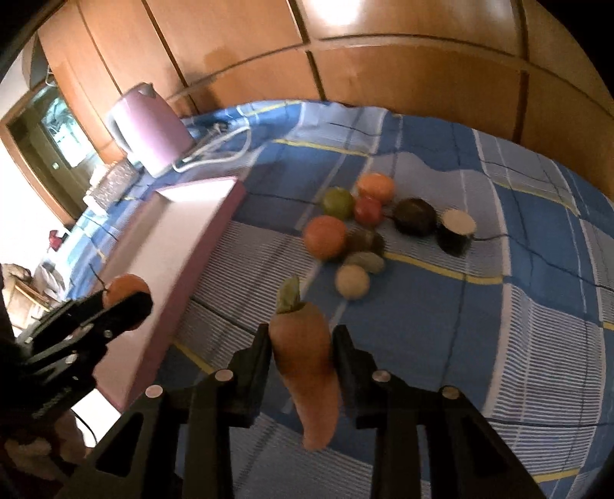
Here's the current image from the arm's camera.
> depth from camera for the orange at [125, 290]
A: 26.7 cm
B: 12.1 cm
B
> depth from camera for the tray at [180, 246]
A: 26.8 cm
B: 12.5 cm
A
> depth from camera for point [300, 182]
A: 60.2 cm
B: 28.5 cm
B
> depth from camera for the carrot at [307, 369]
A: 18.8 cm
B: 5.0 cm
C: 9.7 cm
C
